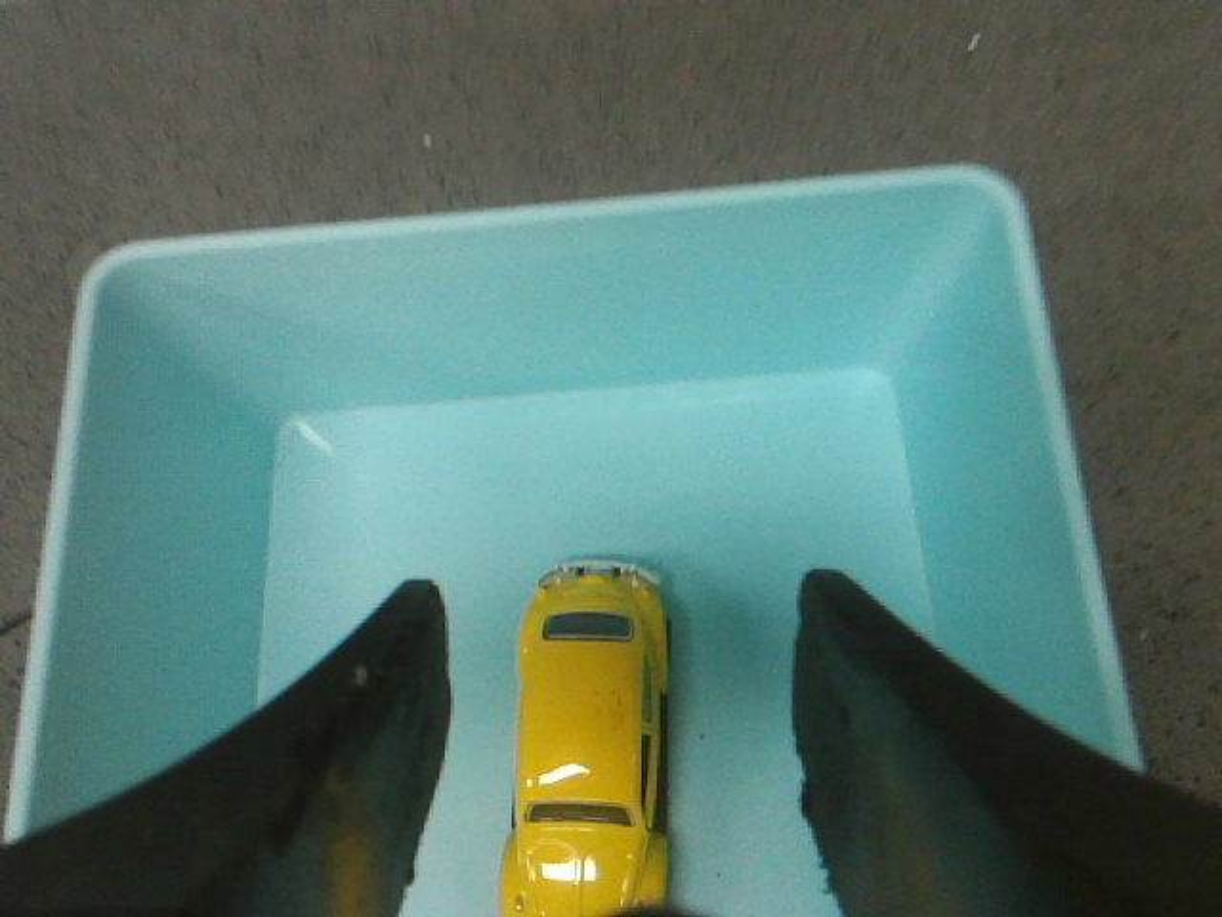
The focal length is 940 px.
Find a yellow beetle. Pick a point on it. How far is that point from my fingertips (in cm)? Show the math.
Where the fingertips would meet: at (608, 687), depth ≈ 11.6 cm
Yellow beetle: at (587, 755), depth ≈ 24.8 cm
Forward = object depth − fingertip depth = 24.8 − 11.6 = 13.2 cm
Right of the fingertips ≈ -0.6 cm
Down from the fingertips ≈ 5.5 cm
Total distance = √(forward² + right² + down²) = √(13.2² + (-0.6)² + 5.5²) = 14.3 cm
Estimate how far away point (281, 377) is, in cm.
29.9
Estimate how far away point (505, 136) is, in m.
0.362
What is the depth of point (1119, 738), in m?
0.200
